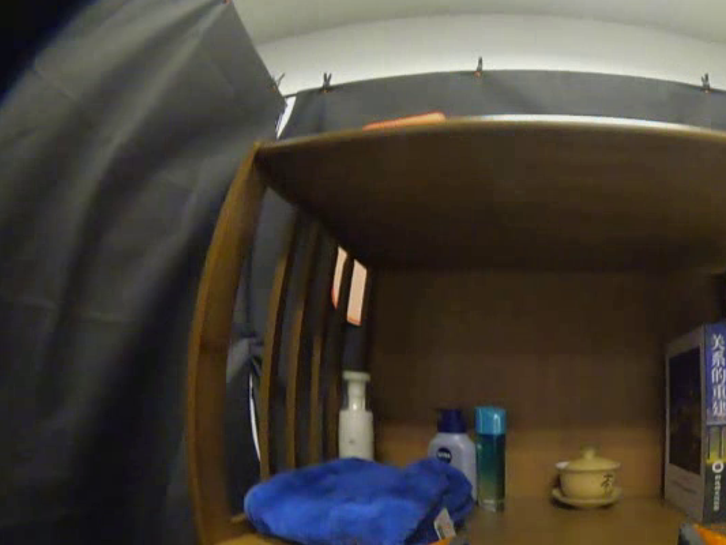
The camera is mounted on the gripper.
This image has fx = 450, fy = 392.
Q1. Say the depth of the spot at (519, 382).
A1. 61.3 centimetres

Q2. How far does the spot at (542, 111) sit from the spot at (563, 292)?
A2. 114.3 centimetres

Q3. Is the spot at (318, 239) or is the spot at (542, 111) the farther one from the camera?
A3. the spot at (542, 111)

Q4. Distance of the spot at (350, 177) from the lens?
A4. 48.2 centimetres

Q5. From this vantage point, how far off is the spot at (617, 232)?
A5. 49.2 centimetres

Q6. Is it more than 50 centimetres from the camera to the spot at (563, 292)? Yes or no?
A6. yes

